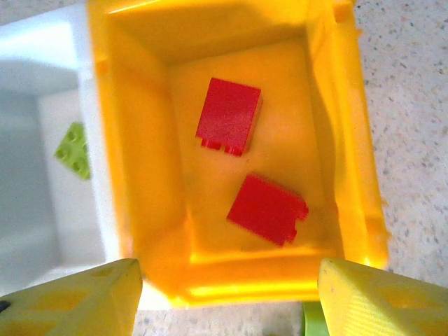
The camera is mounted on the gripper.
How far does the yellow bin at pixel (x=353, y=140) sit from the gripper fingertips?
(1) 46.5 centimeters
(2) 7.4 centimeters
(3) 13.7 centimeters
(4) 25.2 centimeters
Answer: 2
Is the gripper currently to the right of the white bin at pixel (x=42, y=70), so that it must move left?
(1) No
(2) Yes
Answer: 2
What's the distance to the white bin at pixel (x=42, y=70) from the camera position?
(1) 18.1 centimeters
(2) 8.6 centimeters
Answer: 1
